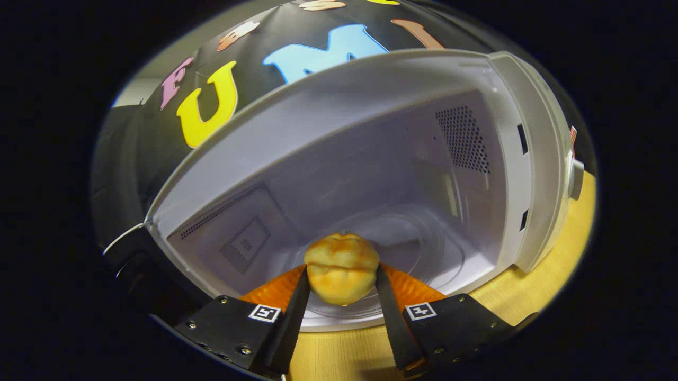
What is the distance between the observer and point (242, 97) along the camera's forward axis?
13.48 inches

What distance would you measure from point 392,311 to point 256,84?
0.567 metres

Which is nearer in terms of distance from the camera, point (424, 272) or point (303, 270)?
point (303, 270)

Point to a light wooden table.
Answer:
(561,243)

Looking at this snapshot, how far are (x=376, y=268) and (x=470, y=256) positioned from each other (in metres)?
0.117

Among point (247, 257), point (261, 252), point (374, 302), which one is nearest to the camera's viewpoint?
point (374, 302)

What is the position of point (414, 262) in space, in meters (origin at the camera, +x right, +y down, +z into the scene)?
(0.087, 0.092, 0.187)

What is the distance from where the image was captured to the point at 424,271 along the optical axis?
16.8 cm

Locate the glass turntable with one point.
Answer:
[424,249]

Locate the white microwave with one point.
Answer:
[535, 159]

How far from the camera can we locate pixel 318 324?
158mm

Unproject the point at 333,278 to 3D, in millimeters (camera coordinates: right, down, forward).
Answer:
(-8, 70, 117)

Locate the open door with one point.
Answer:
(132, 264)

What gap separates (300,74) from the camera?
1.058 feet

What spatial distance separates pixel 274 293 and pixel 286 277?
0.081ft

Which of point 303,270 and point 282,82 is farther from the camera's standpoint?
point 282,82

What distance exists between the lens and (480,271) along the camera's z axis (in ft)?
0.401

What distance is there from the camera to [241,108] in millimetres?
355

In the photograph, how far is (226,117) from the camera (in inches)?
14.23

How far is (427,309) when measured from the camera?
0.061 meters

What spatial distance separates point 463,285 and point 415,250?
0.293 ft
